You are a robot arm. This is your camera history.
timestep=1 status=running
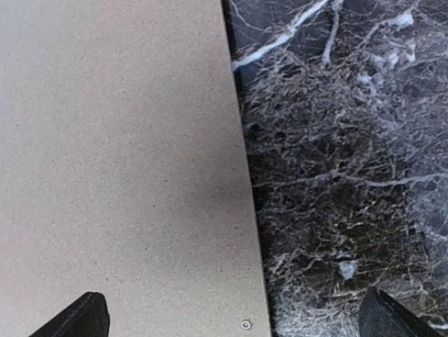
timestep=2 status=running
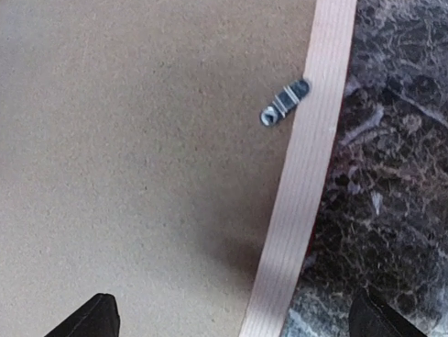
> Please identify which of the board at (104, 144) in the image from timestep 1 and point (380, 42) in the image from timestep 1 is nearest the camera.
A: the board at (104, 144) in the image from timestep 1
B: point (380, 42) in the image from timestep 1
B: point (380, 42) in the image from timestep 1
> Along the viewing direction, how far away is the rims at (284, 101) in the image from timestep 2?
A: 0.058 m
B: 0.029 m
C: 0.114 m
C: 0.114 m
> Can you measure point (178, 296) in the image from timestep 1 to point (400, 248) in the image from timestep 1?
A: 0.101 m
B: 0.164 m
A: 0.101 m
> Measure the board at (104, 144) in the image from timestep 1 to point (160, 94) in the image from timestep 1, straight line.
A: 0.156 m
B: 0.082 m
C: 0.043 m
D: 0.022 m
C: 0.043 m
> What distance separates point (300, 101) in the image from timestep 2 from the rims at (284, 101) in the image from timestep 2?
0.006 m.
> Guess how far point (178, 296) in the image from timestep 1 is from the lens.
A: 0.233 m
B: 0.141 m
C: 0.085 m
B: 0.141 m
